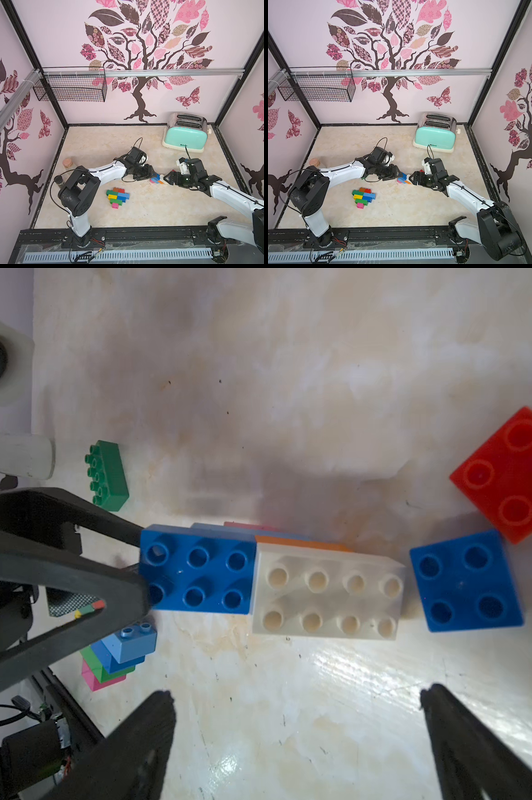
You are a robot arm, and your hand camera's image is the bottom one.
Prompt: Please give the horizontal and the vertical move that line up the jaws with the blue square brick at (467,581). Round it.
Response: Slide 6 centimeters right and 2 centimeters up.

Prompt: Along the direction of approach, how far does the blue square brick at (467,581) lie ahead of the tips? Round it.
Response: Roughly 4 centimeters.

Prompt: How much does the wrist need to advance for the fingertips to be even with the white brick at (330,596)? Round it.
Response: 4 centimeters from the fingertips.

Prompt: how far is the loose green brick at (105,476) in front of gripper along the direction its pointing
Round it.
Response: Approx. 25 centimeters.

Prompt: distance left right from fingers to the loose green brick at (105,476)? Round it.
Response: That's 21 centimeters left.

